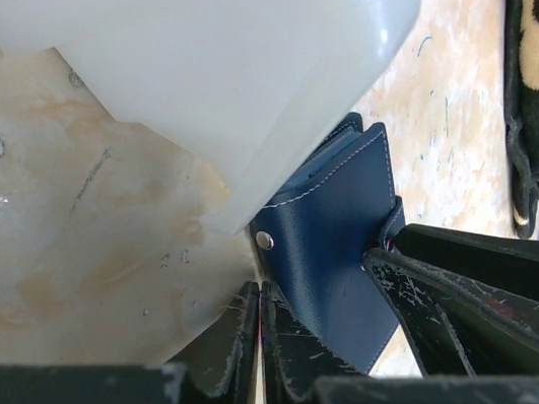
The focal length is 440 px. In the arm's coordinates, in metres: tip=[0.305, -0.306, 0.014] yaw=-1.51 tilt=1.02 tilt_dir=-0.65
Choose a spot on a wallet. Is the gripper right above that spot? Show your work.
Wallet: at (331, 216)
Spot straight below the gripper: (246, 288)
Gap right in the picture ≈ 0.024 m
Gap up in the picture ≈ 0.025 m
Picture right, in the arm's axes = (cos(yaw), sin(yaw)) = (cos(-1.51), sin(-1.51)) = (0.061, -0.998)
Picture up, in the arm's axes = (-sin(yaw), cos(yaw)) = (0.998, 0.061)
Move = gap right × picture right + gap up × picture up = 0.024 × (0.061, -0.998) + 0.025 × (0.998, 0.061) = (0.026, -0.022) m
Goal = tip + move = (0.305, -0.306) + (0.026, -0.022) = (0.331, -0.328) m
Distance to move = √(0.026² + (-0.022)²) = 0.034 m
Lined up (within 0.02 m)? 0.034 ≥ 0.02, so no
